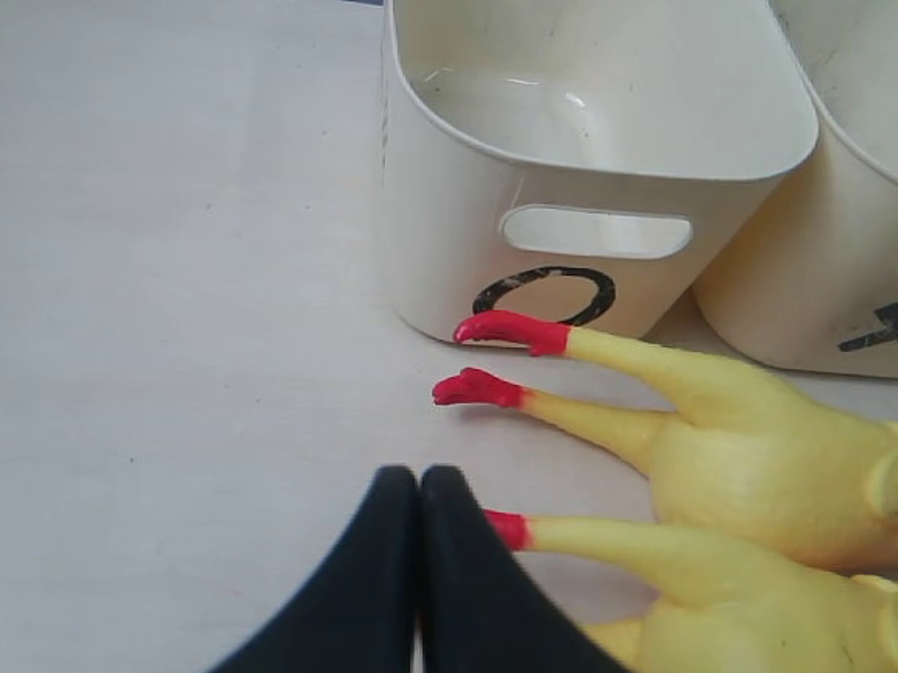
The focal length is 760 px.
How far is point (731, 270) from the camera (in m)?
0.398
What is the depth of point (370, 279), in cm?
41.8
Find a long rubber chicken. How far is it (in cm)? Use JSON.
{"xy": [752, 460], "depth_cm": 29.3}
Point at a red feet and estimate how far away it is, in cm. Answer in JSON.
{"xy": [544, 338], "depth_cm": 31.9}
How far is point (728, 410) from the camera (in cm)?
29.8
